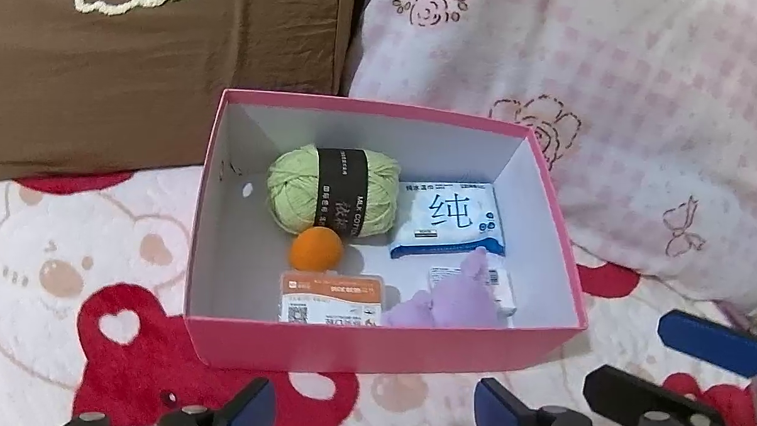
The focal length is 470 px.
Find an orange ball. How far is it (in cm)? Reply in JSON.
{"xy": [316, 249], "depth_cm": 37.5}
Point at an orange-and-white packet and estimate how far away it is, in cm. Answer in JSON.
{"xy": [331, 298], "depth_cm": 36.6}
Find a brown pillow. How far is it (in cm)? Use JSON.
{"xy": [114, 34], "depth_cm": 32.7}
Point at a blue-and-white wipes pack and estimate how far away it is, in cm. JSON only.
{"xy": [450, 221], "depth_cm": 43.9}
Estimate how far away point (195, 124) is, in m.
0.389
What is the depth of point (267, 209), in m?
0.427
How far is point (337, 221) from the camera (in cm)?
38.8
